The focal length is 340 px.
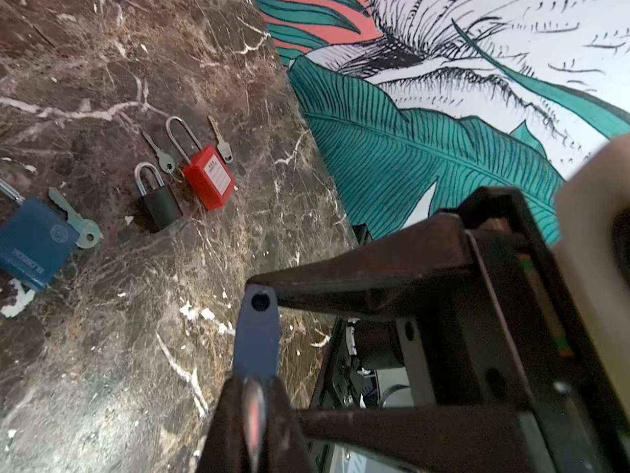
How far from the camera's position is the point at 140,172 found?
0.25 meters

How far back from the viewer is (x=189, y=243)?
11.10 inches

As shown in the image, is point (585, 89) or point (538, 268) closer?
point (538, 268)

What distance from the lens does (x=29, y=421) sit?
154 millimetres

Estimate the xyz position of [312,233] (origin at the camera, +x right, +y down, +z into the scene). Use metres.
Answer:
(-0.008, -0.007, 0.528)

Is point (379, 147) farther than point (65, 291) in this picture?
Yes

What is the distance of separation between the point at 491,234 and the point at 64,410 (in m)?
0.21

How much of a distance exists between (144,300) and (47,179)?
0.10 meters

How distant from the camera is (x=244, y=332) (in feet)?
0.38

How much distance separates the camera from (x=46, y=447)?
0.523 feet

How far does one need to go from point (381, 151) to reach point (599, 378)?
635 mm

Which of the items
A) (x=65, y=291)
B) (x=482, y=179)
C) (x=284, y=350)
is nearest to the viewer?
(x=65, y=291)

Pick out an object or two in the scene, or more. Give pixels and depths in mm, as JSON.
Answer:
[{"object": "red padlock", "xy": [209, 177], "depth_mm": 296}]

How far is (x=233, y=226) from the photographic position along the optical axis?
34.6cm

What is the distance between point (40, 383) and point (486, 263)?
0.21 metres

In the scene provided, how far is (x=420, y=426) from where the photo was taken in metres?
0.11

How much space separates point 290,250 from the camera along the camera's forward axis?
446 mm

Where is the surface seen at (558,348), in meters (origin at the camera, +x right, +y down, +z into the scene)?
(0.067, 0.029, 0.117)
